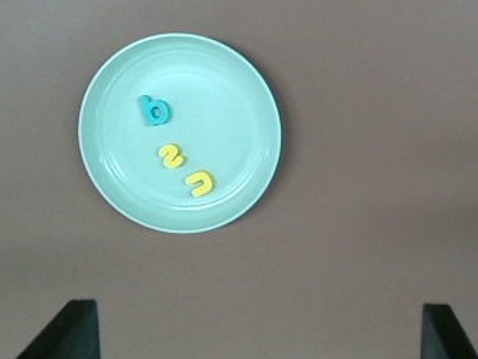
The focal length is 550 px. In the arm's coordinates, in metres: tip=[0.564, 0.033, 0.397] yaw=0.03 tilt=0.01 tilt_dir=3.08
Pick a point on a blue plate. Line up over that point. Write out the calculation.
Blue plate: pixel (210, 107)
Where the gripper would land: (291, 129)
Offset right in the image ≈ -0.080 m
Offset up in the image ≈ 0.023 m
Image right, in the arm's axes = (cos(yaw), sin(yaw)) = (cos(0.03), sin(0.03)) = (1.000, 0.030)
Image up, in the arm's axes = (-sin(yaw), cos(yaw)) = (-0.030, 1.000)
Move = offset right * image right + offset up * image up = -0.080 * (1.000, 0.030) + 0.023 * (-0.030, 1.000) = (-0.081, 0.021) m
Goal = tip + move = (0.564, 0.033) + (-0.081, 0.021) = (0.483, 0.054) m
Length of the move = sqrt((-0.081)^2 + 0.021^2) = 0.084 m
Lined up before the move (within 0.02 m)? 0.084 >= 0.02, so no
